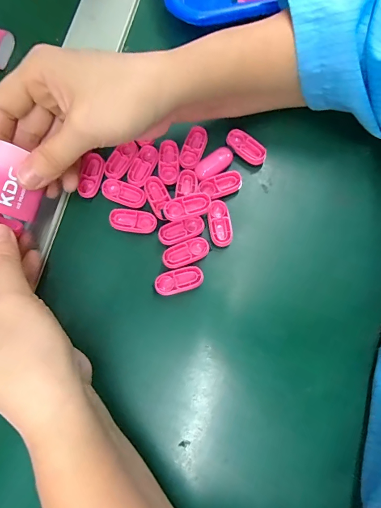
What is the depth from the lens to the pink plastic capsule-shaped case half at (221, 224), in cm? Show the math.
Opposite edges: (216, 200), (224, 247)
Real span across the view: about 3.5 cm
Span in pixels = sqrt((224 - 216)^2 + (247 - 200)^2) = 48 px
Focal length: about 340 px
Distance from the camera = focal length * real span / span in pixels = 340 * 3.5 / 48 = 24.8 cm
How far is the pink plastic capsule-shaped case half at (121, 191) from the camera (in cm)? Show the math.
Opposite edges: (101, 185), (146, 202)
Real span across the view: about 3.5 cm
Span in pixels = sqrt((146 - 101)^2 + (202 - 185)^2) = 48 px
Distance from the camera = focal length * real span / span in pixels = 340 * 3.5 / 48 = 24.8 cm
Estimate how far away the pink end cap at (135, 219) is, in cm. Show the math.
Opposite edges: (108, 218), (157, 224)
Real span across the view: about 3.6 cm
Span in pixels = sqrt((157 - 108)^2 + (224 - 218)^2) = 49 px
Distance from the camera = focal length * real span / span in pixels = 340 * 3.6 / 49 = 25.0 cm
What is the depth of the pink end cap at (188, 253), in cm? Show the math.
Opposite edges: (162, 263), (209, 244)
Real span across the view: about 3.6 cm
Span in pixels = sqrt((209 - 162)^2 + (263 - 244)^2) = 51 px
Distance from the camera = focal length * real span / span in pixels = 340 * 3.6 / 51 = 24.0 cm
